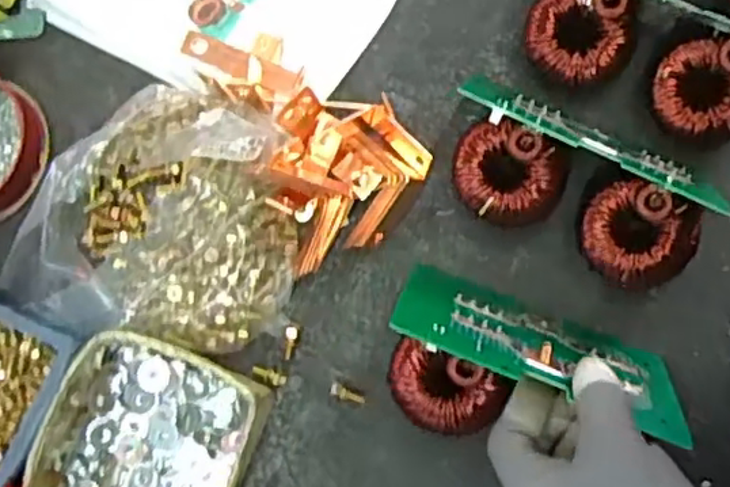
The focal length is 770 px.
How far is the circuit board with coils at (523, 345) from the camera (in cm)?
44.4
